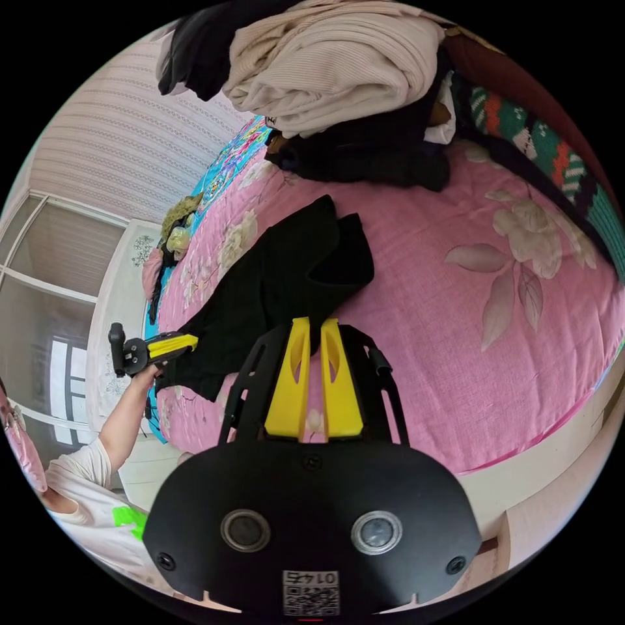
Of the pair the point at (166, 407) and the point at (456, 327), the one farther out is the point at (166, 407).
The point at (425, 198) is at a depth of fifteen centimetres.
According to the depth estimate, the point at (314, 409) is eighteen centimetres from the camera.
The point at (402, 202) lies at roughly sixteen centimetres from the camera.
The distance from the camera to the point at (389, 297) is sixteen centimetres.
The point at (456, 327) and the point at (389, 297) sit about six centimetres from each other.
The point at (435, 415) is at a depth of twelve centimetres.
